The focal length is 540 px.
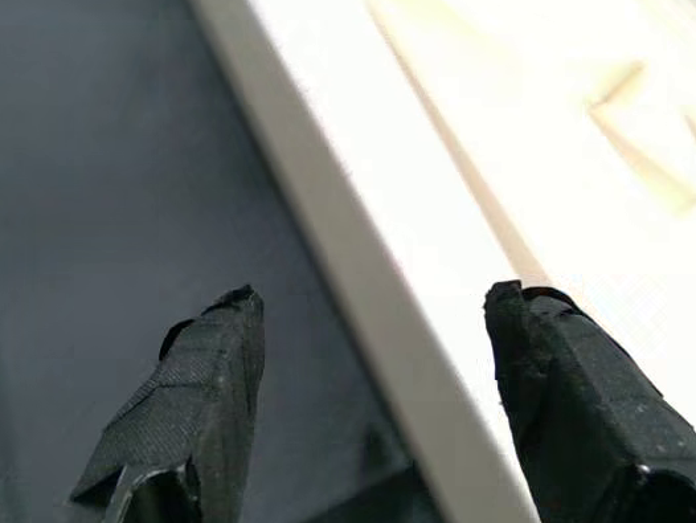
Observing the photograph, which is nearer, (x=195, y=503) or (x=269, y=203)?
(x=195, y=503)

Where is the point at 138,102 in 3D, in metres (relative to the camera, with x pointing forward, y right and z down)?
(0.165, -0.066, -0.050)

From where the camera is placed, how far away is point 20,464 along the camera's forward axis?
0.111 m

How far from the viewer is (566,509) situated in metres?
0.071

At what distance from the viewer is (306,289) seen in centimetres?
15.8

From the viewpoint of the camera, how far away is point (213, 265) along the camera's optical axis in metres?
0.150

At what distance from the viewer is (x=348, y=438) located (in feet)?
0.465

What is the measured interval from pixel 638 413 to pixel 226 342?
2.13 inches

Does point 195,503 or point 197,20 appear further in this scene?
point 197,20

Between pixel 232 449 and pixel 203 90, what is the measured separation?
0.136 m

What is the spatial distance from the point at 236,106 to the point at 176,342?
4.73 inches

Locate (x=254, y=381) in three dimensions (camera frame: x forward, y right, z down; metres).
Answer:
(0.094, -0.016, 0.021)

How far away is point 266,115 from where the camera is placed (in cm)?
17.7

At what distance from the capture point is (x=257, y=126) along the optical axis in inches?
7.05

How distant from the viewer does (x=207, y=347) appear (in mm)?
77

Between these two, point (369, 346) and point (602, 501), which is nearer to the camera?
point (602, 501)

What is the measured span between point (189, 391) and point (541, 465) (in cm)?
5.0

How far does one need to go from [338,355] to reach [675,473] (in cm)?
10.1

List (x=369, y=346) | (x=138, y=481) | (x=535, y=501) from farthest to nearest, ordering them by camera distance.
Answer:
1. (x=369, y=346)
2. (x=535, y=501)
3. (x=138, y=481)

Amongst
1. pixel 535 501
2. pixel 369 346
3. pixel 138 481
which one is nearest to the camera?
pixel 138 481

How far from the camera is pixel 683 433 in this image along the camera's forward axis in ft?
0.204

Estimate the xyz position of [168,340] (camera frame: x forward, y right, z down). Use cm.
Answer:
(12.3, -4.1, 1.8)

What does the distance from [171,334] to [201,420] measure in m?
0.063
